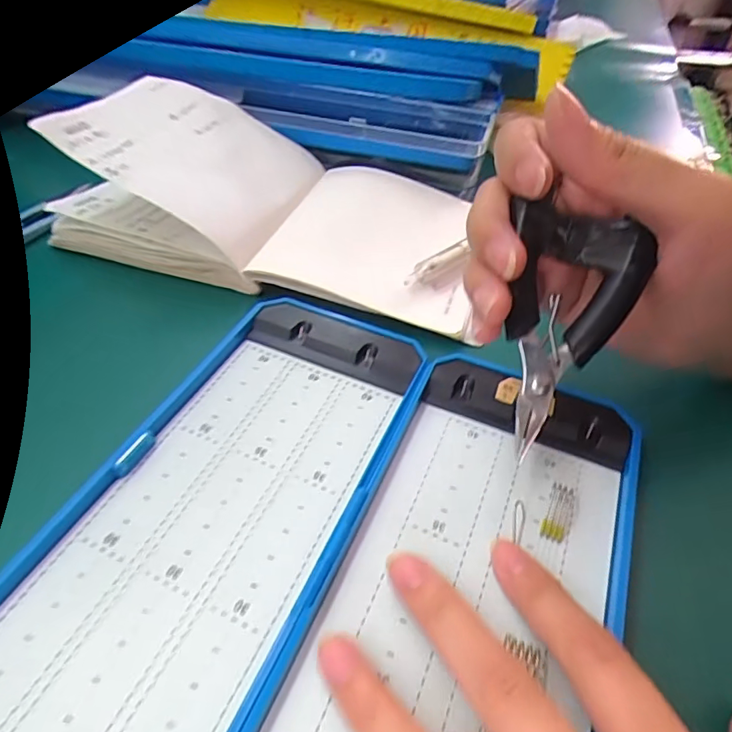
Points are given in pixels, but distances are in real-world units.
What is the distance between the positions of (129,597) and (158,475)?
4.3 centimetres

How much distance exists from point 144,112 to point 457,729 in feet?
1.059

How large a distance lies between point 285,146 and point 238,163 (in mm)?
47

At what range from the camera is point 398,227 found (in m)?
0.331

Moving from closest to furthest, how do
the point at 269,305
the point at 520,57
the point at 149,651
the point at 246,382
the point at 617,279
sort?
the point at 149,651 < the point at 617,279 < the point at 246,382 < the point at 269,305 < the point at 520,57

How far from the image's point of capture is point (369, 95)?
1.130 feet

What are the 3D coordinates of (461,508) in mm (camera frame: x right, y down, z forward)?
(35, 51, 183)

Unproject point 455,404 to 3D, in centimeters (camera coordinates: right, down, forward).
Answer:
(3.8, 1.6, 21.4)

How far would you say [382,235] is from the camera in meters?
0.332

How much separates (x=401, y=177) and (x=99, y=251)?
189 mm

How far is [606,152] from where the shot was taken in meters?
0.149

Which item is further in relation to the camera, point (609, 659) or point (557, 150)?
point (557, 150)

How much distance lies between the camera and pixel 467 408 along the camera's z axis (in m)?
0.213

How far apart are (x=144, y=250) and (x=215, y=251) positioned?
0.044 metres

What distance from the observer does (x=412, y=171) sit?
33.7 cm

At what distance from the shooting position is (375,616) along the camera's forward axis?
15.6cm

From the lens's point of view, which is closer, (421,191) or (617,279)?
(617,279)

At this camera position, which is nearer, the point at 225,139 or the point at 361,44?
the point at 225,139

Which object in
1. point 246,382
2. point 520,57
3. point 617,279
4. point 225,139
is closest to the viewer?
point 617,279

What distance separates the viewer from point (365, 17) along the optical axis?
509 mm

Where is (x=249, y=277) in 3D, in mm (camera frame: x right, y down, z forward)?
(-60, -45, 260)

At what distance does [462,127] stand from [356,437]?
0.832ft

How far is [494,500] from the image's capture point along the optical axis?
0.186 meters
